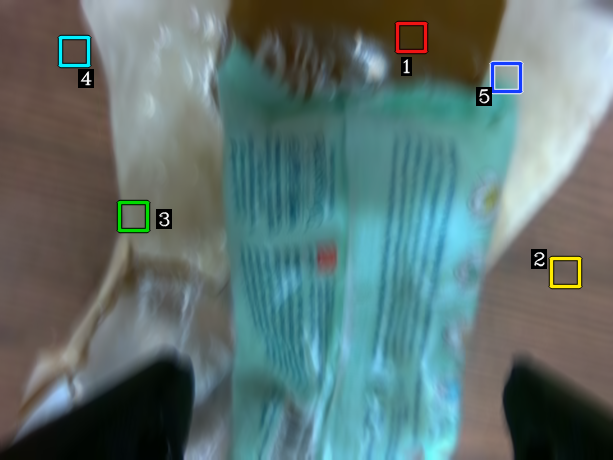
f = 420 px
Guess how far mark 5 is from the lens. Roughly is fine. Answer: That's 12cm.
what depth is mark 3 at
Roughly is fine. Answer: Depth: 15cm.
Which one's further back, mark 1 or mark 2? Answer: Mark 2 lies farther out.
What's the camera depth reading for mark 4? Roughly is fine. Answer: Roughly 14cm.
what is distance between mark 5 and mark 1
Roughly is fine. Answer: The distance is about 3cm.
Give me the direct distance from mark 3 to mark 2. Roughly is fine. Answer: Estimated: 16cm.
